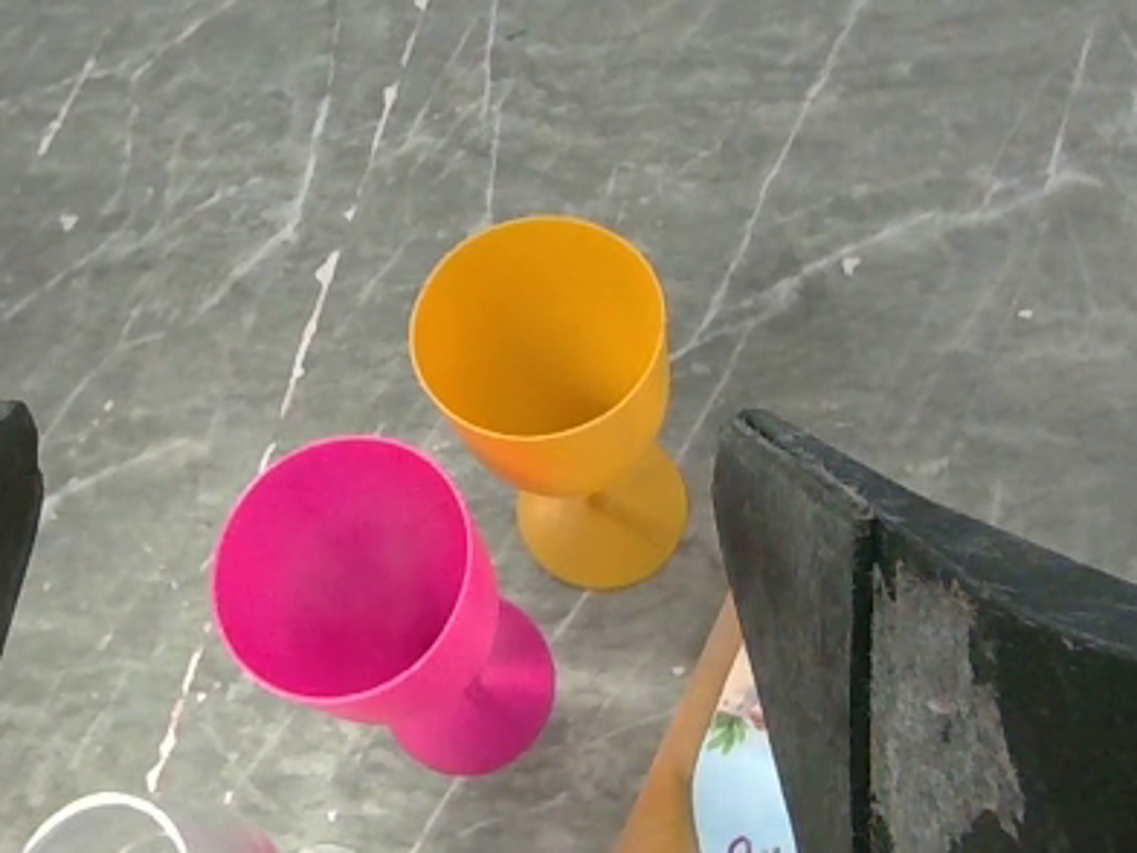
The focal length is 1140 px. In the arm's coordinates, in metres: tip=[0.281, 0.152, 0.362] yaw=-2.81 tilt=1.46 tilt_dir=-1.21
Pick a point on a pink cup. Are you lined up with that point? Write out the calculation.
Pink cup: at (355, 596)
Going straight down, the gripper lands at: (668, 809)
Gap right in the picture ≈ -0.096 m
Gap up in the picture ≈ 0.064 m
Picture right, in the arm's axes = (cos(yaw), sin(yaw)) = (cos(-2.81), sin(-2.81)) = (-0.946, -0.326)
Picture up, in the arm's axes = (-sin(yaw), cos(yaw)) = (0.326, -0.946)
Move = gap right · picture right + gap up · picture up = -0.096 · (-0.946, -0.326) + 0.064 · (0.326, -0.946) = (0.112, -0.029) m
Target = tip + move = (0.281, 0.152) + (0.112, -0.029) = (0.393, 0.123) m
Distance to move = √(0.112² + (-0.029)²) = 0.116 m
Lined up (within 0.02 m)? 0.116 ≥ 0.02, so no
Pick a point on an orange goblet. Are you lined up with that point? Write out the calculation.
Orange goblet: at (543, 314)
Going straight down, the gripper lands at: (668, 809)
Gap right in the picture ≈ -0.017 m
Gap up in the picture ≈ 0.155 m
Picture right, in the arm's axes = (cos(yaw), sin(yaw)) = (cos(-2.81), sin(-2.81)) = (-0.946, -0.326)
Picture up, in the arm's axes = (-sin(yaw), cos(yaw)) = (0.326, -0.946)
Move = gap right · picture right + gap up · picture up = -0.017 · (-0.946, -0.326) + 0.155 · (0.326, -0.946) = (0.067, -0.141) m
Target = tip + move = (0.281, 0.152) + (0.067, -0.141) = (0.348, 0.011) m
Distance to move = √(0.067² + (-0.141)²) = 0.156 m
Lined up (within 0.02 m)? 0.156 ≥ 0.02, so no
